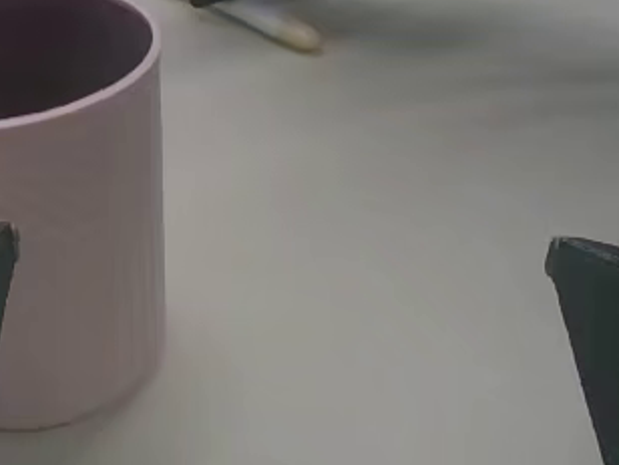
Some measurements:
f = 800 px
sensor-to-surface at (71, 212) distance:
15.6 cm
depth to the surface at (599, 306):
9.5 cm
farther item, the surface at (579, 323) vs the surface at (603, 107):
The surface at (603, 107)
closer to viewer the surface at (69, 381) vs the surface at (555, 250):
The surface at (555, 250)
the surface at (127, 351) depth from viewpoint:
19.2 cm
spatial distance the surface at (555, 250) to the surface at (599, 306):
1.2 cm
